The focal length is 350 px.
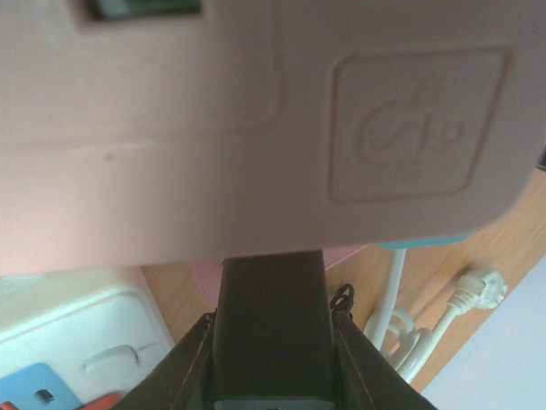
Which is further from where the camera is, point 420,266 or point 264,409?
point 420,266

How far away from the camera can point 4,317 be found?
94 millimetres

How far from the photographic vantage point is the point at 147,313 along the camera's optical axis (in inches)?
4.32

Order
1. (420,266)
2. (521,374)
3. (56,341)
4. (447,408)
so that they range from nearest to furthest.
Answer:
(56,341), (420,266), (521,374), (447,408)

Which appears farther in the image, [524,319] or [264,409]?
[524,319]

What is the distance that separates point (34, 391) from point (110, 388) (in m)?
0.022

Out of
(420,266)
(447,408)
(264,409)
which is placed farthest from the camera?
(447,408)

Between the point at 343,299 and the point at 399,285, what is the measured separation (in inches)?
2.35

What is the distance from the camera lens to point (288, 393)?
0.064 metres

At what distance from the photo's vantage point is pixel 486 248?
0.292 m

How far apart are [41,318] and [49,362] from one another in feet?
0.052

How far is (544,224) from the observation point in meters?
0.331

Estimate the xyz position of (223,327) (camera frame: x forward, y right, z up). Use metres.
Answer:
(0.074, -0.010, -0.026)

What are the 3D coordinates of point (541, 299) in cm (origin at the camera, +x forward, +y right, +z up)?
(37.9, 29.2, -10.2)

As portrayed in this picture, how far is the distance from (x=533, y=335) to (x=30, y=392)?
452 mm

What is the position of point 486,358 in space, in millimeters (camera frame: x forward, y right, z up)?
(398, 243, -174)

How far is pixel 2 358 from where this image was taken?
93 millimetres

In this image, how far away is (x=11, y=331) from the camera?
0.303 feet

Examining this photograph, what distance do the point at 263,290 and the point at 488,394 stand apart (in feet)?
1.417

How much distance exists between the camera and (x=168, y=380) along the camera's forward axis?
0.058m

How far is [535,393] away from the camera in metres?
0.359

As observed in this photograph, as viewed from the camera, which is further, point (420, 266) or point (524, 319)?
point (524, 319)

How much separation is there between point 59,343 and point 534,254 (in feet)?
1.388
